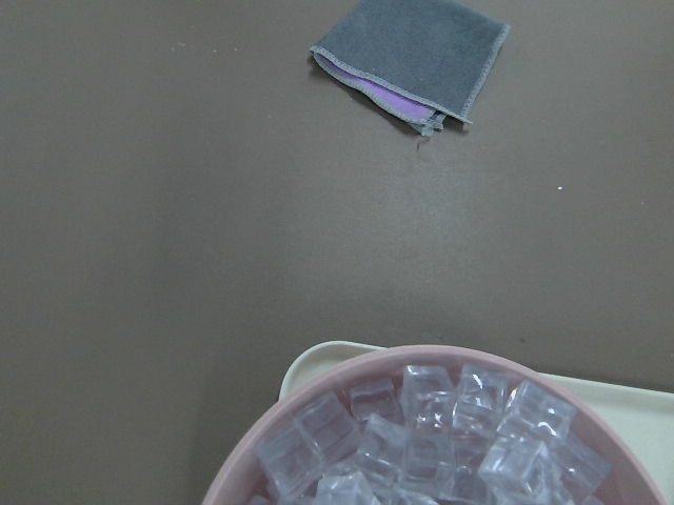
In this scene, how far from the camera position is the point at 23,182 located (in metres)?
0.342

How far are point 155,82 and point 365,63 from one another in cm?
16.5

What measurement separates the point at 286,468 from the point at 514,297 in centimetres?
19.7

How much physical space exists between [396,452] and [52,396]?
21.3cm

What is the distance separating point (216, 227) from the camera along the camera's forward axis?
33.8cm

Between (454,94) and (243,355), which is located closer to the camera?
(243,355)

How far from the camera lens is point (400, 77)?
38.2cm

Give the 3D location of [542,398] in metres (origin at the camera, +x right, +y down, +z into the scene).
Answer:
(0.088, 0.064, 0.210)

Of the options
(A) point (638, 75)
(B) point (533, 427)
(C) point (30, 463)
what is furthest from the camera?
(A) point (638, 75)

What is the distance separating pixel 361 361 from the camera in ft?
0.692

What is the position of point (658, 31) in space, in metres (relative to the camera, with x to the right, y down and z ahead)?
(0.282, -0.194, 0.426)

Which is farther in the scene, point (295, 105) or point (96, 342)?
point (295, 105)

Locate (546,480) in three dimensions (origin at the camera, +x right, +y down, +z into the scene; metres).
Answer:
(0.086, 0.095, 0.201)

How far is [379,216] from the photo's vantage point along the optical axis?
34.7 cm

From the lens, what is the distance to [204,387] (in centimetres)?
29.8

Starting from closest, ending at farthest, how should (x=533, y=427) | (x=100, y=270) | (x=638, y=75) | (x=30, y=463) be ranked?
(x=533, y=427)
(x=30, y=463)
(x=100, y=270)
(x=638, y=75)

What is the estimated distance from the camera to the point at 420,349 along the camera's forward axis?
0.701 ft

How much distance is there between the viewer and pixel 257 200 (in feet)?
1.138

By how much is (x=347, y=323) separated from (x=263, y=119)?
17.0cm

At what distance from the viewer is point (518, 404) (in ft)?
0.692

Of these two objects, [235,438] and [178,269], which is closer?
[235,438]

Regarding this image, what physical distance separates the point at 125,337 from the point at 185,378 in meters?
0.047

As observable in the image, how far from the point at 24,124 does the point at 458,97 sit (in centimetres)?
32.8
